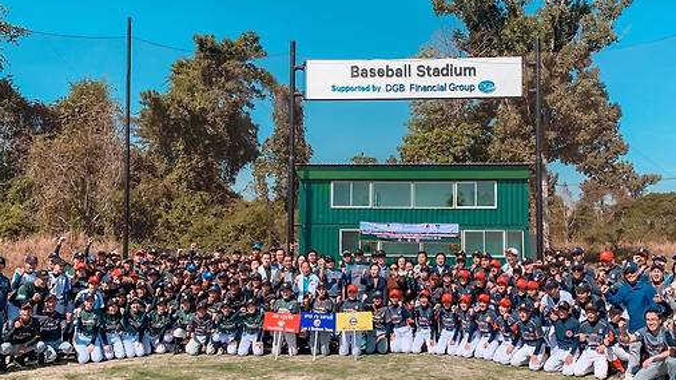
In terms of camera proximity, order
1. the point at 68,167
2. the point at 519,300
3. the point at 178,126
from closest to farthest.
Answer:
the point at 519,300, the point at 68,167, the point at 178,126

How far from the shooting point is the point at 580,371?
9.30 metres

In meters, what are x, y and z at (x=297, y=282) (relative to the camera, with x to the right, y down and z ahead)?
(-0.83, 1.90, 12.69)

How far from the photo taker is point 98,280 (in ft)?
38.8

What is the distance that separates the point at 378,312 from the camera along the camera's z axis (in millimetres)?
11650

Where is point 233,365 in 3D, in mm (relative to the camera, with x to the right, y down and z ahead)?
(-1741, 2924, 10349)

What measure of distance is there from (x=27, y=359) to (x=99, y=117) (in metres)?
29.2

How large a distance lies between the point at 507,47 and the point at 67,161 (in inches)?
1014

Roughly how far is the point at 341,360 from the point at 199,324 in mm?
2797

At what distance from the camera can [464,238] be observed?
82.6ft

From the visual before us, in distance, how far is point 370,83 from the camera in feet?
66.0

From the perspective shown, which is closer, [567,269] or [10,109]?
[567,269]

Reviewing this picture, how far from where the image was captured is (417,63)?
19910 mm

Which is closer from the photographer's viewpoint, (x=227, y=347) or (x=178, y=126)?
(x=227, y=347)

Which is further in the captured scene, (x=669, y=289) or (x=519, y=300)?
(x=519, y=300)

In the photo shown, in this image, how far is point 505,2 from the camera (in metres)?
38.2

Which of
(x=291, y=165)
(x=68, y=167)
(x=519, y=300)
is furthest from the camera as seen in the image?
(x=68, y=167)

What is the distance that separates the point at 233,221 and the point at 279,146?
830 centimetres

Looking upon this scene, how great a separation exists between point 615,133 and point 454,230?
16675 mm

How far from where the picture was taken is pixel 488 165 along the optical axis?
82.8 feet

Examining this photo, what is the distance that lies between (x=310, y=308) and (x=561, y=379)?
4.59 meters

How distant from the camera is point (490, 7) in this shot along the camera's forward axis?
3820 cm

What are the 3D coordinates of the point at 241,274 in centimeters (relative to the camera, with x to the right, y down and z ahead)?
(-200, 176, 1294)
